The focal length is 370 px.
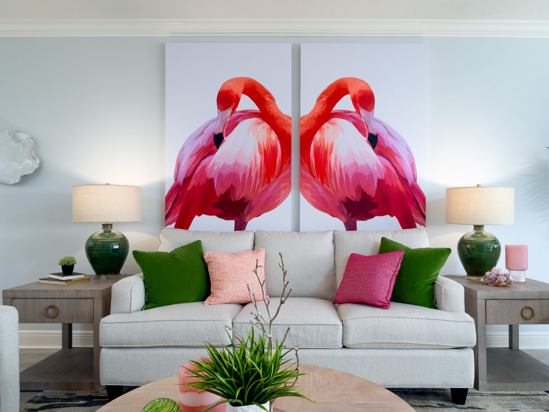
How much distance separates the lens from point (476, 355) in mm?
2097

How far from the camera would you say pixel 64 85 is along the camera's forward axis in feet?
10.2

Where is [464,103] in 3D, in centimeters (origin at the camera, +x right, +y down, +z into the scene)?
(154, -83, 291)

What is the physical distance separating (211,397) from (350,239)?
1706 mm

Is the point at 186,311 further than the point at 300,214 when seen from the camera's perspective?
No

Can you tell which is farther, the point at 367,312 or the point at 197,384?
the point at 367,312

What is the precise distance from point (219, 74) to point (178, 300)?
179 centimetres

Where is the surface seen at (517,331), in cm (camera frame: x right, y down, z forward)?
(183, 95, 266)

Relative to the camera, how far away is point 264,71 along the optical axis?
297 cm

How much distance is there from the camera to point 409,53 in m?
2.90

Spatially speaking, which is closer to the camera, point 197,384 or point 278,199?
point 197,384

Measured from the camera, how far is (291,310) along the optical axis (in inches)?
83.2

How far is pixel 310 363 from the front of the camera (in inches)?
78.2

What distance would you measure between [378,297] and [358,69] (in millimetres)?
1814

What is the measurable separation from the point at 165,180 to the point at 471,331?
2.38m

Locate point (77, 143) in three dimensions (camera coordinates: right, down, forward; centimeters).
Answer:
(-158, -50, 308)

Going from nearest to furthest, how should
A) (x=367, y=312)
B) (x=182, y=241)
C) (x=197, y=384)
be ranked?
1. (x=197, y=384)
2. (x=367, y=312)
3. (x=182, y=241)

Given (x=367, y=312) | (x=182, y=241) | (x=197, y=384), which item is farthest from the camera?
(x=182, y=241)

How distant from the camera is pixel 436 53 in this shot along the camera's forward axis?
2.93 m

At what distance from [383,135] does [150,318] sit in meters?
2.11

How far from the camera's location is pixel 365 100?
2915mm

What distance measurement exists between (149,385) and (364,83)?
2549mm

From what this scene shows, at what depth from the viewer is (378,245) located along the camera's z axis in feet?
8.28
